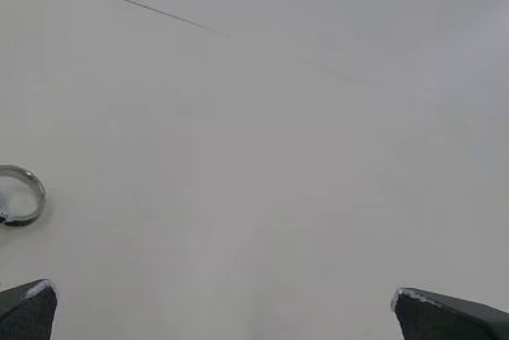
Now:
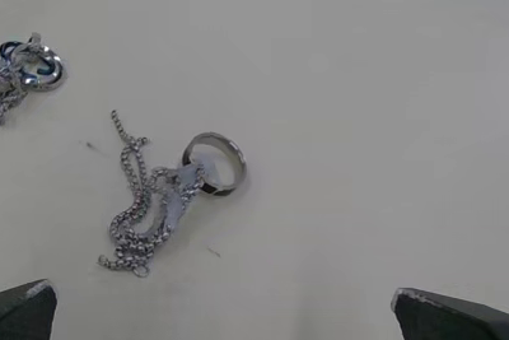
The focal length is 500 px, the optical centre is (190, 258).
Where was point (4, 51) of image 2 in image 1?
out of view
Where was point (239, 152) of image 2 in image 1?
[39, 183]
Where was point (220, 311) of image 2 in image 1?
out of view
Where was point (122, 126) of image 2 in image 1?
out of view
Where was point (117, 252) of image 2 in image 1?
out of view
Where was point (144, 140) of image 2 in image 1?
out of view
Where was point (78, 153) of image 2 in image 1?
out of view
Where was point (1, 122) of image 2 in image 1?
out of view
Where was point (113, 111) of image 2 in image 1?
out of view
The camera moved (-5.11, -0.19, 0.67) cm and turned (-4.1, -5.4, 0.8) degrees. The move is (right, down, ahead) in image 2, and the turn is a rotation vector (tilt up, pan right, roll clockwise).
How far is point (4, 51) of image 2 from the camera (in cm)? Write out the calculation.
Same point in image 1: out of view, so can't triangulate
Estimated depth ≈ 17.4 cm
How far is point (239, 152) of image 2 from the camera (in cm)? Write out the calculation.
Same point in image 1: (39, 183)
Lens distortion: small
Corrected for the turn = (39, 183) rotated by (4.1, 5.4, -0.8) degrees = (86, 150)
Parallax in x = 86 - 239 = -153 px
Pixels from centre = 86 - 190 = -104 px
Depth = (focal length × move right - pixels from centre × move ahead) / parallax = (500 × (-5.11) - (-104) × 0.67) / (-153) = (-2555 - (-69.68)) / (-153) = -2485.32 / (-153) = 16.2 cm
